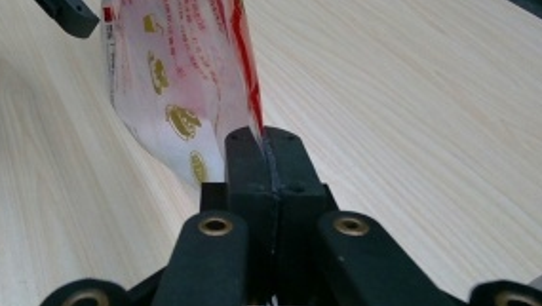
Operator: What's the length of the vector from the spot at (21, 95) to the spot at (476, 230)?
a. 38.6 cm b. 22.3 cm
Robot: a. 38.6 cm
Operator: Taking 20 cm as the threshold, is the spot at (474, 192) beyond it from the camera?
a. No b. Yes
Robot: b. Yes
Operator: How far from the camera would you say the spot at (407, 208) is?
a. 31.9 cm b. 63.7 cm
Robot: a. 31.9 cm
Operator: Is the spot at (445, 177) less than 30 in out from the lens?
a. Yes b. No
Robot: a. Yes
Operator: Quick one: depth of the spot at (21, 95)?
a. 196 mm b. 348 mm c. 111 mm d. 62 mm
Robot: b. 348 mm
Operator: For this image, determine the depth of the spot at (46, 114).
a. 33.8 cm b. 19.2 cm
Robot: a. 33.8 cm
